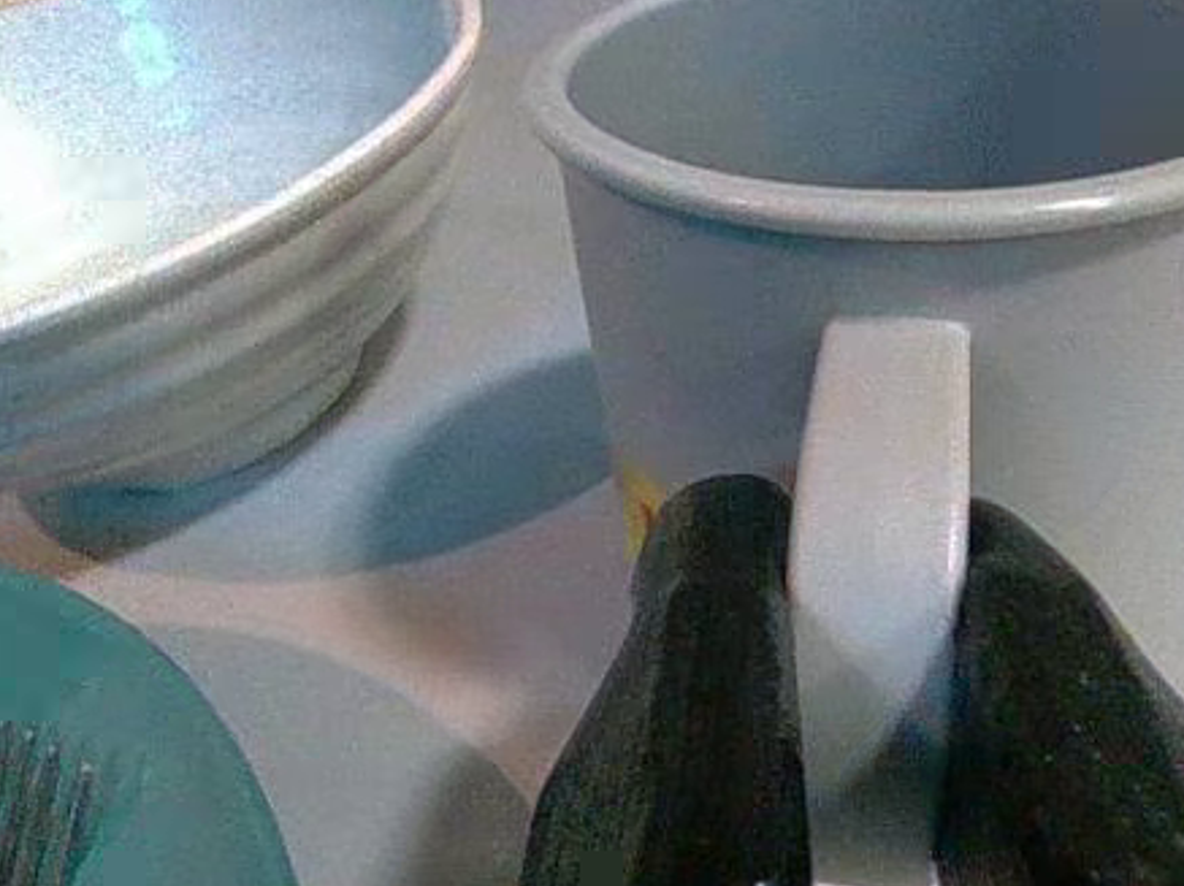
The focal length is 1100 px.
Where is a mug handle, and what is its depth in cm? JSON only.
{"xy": [881, 475], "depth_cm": 7.9}
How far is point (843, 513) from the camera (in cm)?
7.7
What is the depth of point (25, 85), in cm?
22.4
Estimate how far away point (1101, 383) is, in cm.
10.4
